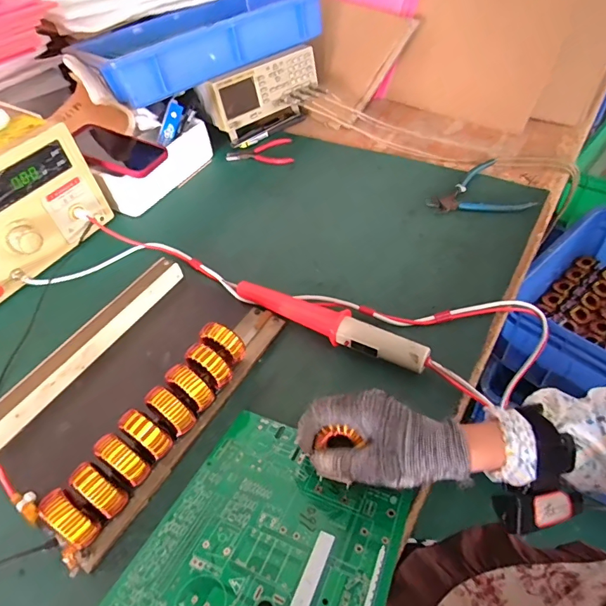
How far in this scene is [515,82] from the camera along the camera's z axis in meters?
0.772

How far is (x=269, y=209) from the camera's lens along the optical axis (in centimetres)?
68.2

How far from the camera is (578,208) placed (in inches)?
46.76

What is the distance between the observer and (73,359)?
1.568 ft

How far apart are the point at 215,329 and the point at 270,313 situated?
9.2 centimetres

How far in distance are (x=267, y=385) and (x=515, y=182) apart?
497mm

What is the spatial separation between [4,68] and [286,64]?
498 millimetres

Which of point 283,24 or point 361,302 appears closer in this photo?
point 361,302

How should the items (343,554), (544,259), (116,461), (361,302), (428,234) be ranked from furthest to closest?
(544,259), (428,234), (361,302), (116,461), (343,554)

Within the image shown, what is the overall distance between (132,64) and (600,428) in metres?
0.731

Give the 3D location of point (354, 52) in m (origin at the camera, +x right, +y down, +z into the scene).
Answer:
(0.102, -0.493, 0.826)

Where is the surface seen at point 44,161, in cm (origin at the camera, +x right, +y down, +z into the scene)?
(-34.4, -18.8, 56.6)

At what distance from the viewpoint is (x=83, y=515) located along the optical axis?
347 millimetres

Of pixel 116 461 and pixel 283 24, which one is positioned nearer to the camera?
pixel 116 461

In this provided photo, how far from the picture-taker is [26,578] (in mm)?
373

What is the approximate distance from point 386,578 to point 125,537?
22.7cm

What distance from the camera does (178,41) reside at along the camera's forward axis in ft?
2.121

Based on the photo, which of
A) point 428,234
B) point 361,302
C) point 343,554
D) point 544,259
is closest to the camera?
point 343,554

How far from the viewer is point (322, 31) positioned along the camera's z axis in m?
0.834

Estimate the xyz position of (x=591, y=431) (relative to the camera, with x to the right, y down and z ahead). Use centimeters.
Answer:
(22.7, 10.1, 33.4)

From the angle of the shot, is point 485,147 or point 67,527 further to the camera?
point 485,147

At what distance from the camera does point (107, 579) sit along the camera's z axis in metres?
0.365

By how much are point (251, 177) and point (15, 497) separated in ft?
1.798
